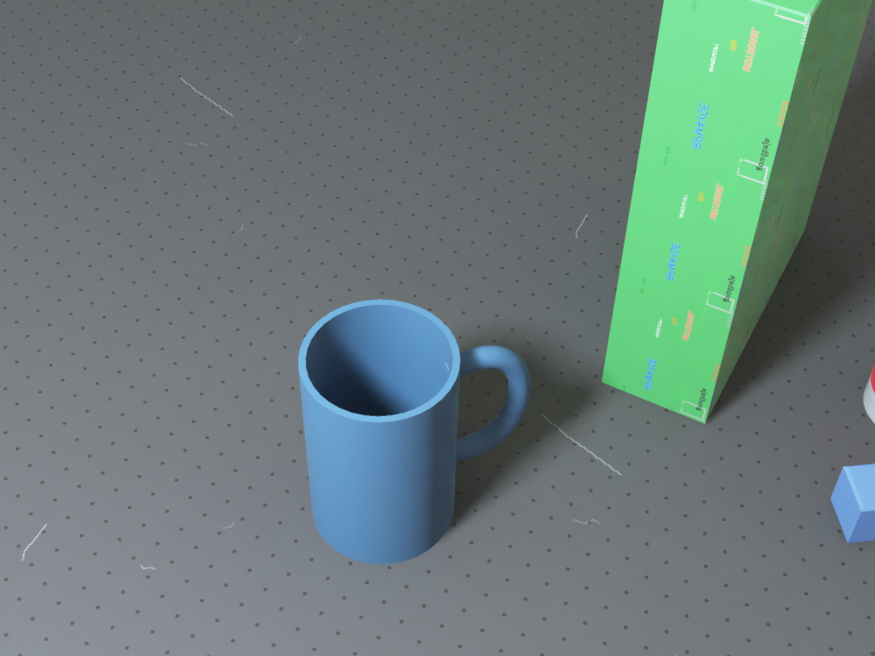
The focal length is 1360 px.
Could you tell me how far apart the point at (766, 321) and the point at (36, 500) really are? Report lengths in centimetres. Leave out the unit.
37
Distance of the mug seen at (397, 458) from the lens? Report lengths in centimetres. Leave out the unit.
55
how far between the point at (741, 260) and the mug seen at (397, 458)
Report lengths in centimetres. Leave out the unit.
17
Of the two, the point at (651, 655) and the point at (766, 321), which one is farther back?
point at (766, 321)
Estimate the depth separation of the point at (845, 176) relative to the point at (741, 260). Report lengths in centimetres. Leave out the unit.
21
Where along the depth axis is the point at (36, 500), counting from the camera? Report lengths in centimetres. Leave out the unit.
62
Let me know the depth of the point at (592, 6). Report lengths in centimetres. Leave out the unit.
89
